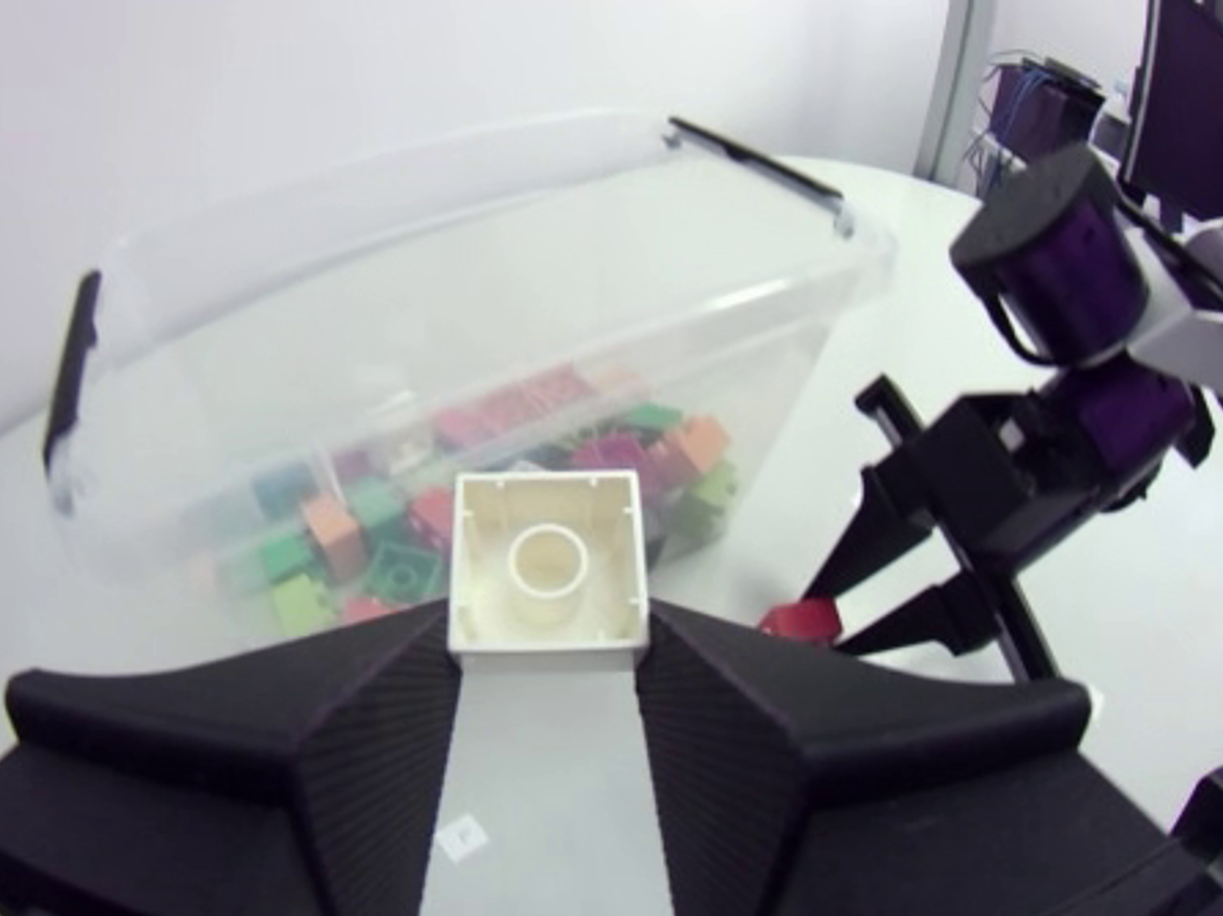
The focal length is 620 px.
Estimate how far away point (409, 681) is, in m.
0.067
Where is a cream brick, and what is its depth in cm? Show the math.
Pixel: (549, 558)
Edges: (548, 473), (548, 651)
Apparent size = 651 - 473 = 178 px
Real size ≈ 2.9 cm
Distance from the camera = focal length × real size / apparent size = 620 × 2.9 / 178 = 10.1 cm
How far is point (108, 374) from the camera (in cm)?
15.7
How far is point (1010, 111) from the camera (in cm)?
88.9
